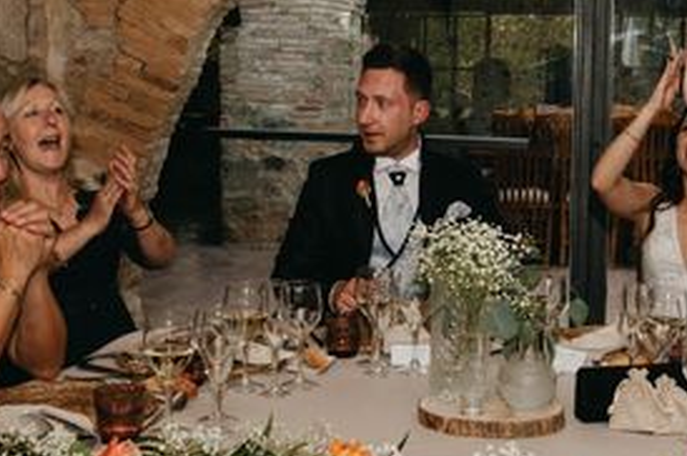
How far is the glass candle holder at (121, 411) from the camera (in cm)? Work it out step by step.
Endpoints: (120, 381), (120, 441)
Real size: about 9.9 cm
Apparent size = 441 - 381 = 60 px
Focal length: about 1300 px
Depth = focal length * real size / apparent size = 1300 * 9.9 / 60 = 214.5 cm
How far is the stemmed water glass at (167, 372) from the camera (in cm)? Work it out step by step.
Endpoints: (170, 321), (169, 412)
Real size: about 17.2 cm
Apparent size = sqrt((170 - 169)^2 + (412 - 321)^2) = 91 px
Depth = focal length * real size / apparent size = 1300 * 17.2 / 91 = 245.7 cm
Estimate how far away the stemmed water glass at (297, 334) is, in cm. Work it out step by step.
Endpoints: (294, 280), (303, 376)
Real size: about 19.8 cm
Apparent size = sqrt((303 - 294)^2 + (376 - 280)^2) = 96 px
Depth = focal length * real size / apparent size = 1300 * 19.8 / 96 = 268.1 cm
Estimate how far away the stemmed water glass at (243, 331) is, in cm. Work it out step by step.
Endpoints: (243, 280), (243, 378)
Real size: about 20.3 cm
Apparent size = 378 - 280 = 98 px
Depth = focal length * real size / apparent size = 1300 * 20.3 / 98 = 269.3 cm
